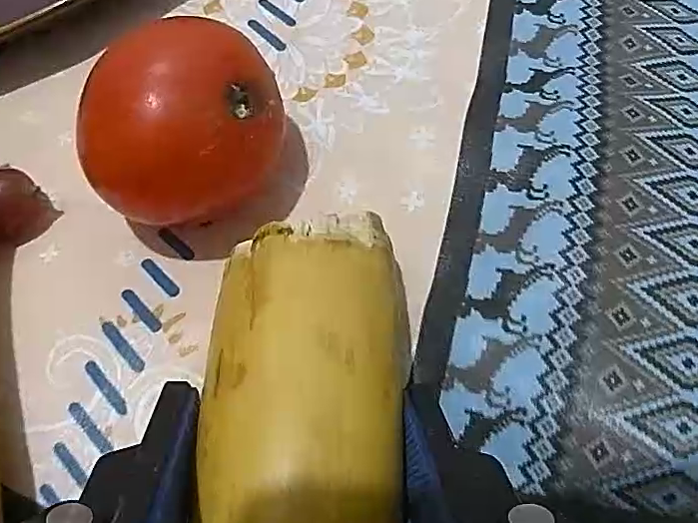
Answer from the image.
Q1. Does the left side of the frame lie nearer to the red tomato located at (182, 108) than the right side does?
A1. Yes.

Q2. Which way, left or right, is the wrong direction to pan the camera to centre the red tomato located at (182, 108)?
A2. Right.

